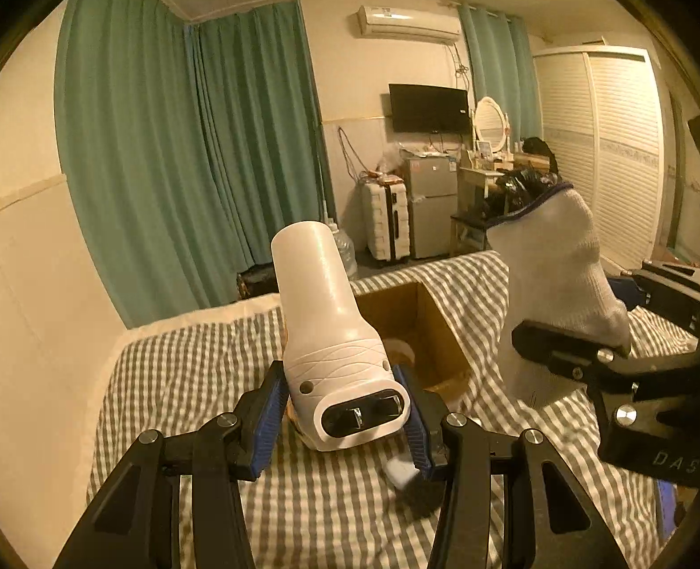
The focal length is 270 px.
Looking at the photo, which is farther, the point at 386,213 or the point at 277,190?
the point at 277,190

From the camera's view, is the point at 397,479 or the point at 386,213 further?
the point at 386,213

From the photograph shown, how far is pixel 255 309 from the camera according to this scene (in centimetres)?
72.2

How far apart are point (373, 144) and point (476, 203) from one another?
979mm

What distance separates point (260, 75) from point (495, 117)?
2.062 metres

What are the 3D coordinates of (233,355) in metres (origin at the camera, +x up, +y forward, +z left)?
(-0.136, 0.485, 0.225)

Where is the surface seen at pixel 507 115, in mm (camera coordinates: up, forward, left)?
(1621, 1910, -1495)

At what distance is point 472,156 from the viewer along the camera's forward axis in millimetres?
1977

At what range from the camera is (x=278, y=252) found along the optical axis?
0.118 meters

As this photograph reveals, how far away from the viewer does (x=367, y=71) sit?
1737 mm

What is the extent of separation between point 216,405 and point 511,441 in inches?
17.75

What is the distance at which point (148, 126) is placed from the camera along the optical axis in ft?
3.070

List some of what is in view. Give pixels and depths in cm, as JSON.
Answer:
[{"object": "open cardboard box", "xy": [417, 323], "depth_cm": 47.1}, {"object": "checked bedspread", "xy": [181, 372], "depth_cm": 41.2}, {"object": "small fridge", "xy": [429, 207], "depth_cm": 195.2}]

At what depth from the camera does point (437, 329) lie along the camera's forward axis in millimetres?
389

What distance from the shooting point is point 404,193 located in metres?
1.846

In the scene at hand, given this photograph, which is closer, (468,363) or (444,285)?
(468,363)

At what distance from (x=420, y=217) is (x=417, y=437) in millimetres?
2045

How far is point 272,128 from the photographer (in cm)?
187.5
